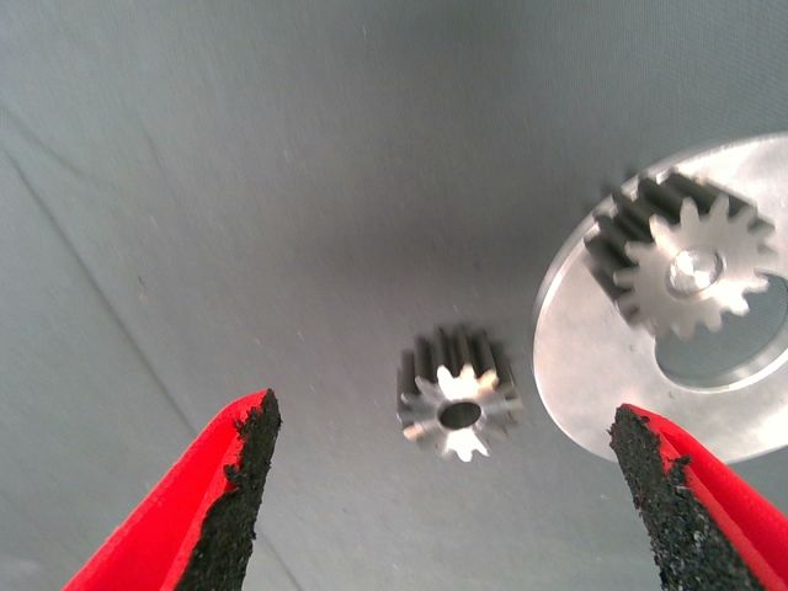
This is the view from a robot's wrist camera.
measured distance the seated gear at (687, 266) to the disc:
6.1 cm
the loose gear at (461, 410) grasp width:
3.9 cm
